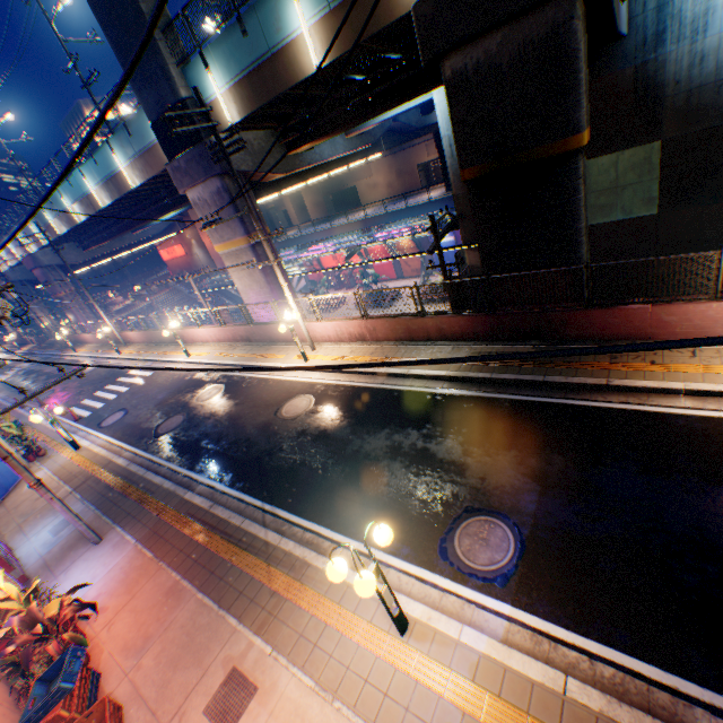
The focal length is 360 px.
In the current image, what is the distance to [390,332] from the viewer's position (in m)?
14.1

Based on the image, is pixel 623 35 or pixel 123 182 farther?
pixel 123 182

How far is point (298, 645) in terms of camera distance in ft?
19.6

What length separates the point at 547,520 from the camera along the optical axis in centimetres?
660

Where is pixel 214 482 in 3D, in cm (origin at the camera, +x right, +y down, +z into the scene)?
(-440, 362, 1079)

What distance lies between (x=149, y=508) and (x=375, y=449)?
6.78 meters

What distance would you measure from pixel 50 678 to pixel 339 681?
5116 mm

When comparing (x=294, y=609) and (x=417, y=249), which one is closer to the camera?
(x=294, y=609)

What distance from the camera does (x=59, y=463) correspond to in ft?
49.0

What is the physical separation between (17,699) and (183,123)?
18849 mm

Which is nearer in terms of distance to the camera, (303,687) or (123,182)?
(303,687)

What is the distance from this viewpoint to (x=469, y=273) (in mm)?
22812

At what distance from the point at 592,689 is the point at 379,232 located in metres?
29.5

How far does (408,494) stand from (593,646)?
12.9 ft

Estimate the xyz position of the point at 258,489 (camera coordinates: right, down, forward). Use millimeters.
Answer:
(-2828, 3508, 9891)

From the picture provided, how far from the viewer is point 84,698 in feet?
19.9

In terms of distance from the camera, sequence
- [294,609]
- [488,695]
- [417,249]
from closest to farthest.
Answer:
[488,695]
[294,609]
[417,249]

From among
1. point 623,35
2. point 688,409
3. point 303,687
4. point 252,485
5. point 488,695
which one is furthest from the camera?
point 623,35

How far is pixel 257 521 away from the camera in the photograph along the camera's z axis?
889cm

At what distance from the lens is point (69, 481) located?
43.8ft

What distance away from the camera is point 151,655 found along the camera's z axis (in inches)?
263

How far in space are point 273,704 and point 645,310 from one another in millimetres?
11235

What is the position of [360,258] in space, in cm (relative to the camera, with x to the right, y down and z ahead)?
(-6, -1129, 3950)
